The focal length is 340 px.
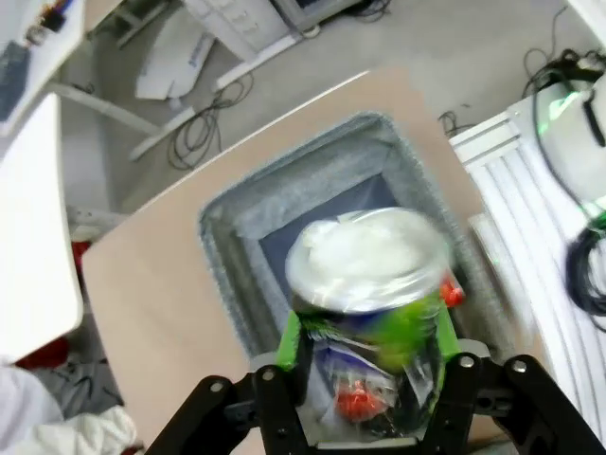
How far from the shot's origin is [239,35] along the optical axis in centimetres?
126.6

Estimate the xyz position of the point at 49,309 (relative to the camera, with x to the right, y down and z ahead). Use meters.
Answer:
(-0.531, 0.161, 0.570)

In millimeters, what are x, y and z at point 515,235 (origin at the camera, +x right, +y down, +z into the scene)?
(310, 4, 435)

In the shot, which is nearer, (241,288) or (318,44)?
(241,288)

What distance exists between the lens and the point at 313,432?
0.323 m

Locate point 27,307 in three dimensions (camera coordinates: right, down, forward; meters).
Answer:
(-0.648, 0.177, 0.611)

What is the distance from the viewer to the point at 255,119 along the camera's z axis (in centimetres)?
144.2

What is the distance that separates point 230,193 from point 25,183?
0.705 m

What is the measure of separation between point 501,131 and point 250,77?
4.217 feet

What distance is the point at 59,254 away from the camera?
22.24 inches

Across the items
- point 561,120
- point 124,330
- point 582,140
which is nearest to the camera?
point 582,140

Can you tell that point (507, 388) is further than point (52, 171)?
No

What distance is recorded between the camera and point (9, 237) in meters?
0.669

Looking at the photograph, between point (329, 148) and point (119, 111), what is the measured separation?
1.376m

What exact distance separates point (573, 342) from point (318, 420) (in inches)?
15.63

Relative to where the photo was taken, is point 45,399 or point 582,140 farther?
point 45,399

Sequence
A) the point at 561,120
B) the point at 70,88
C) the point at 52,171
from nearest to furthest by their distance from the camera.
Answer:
1. the point at 561,120
2. the point at 52,171
3. the point at 70,88

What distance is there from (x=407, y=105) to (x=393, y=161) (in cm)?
7.7

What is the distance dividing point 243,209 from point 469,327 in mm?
271

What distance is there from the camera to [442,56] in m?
1.199

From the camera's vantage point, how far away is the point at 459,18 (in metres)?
1.179

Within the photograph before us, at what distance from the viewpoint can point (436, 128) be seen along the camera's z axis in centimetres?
35.1

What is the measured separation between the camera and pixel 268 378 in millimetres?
100
